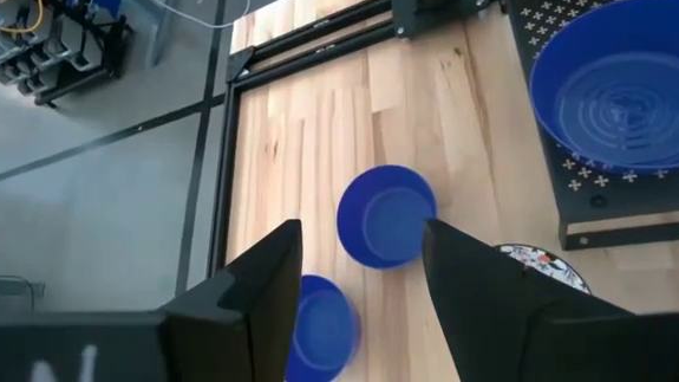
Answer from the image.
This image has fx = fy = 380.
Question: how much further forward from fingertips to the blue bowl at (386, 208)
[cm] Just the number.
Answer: 33.7

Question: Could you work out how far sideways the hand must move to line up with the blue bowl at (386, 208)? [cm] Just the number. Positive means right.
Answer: 5.9

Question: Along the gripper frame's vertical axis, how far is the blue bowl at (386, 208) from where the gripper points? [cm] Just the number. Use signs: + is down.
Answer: 14.9

